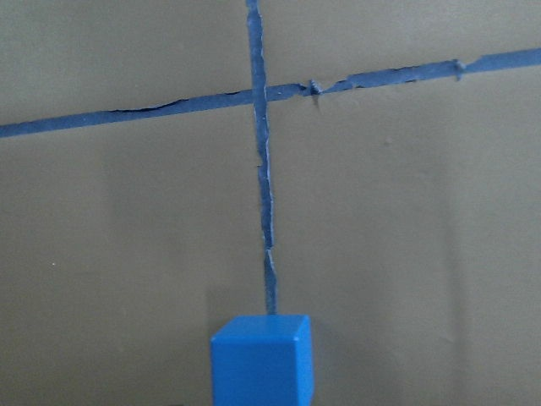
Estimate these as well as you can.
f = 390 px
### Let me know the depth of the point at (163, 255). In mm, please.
I'd say 277 mm.

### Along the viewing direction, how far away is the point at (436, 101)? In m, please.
I'd say 0.242 m.

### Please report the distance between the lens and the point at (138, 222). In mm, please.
It's about 281 mm away.

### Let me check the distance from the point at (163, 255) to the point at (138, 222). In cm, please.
3.1 cm

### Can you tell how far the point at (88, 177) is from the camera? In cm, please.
Somewhere near 29.0 cm.

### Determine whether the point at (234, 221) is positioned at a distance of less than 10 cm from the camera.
no

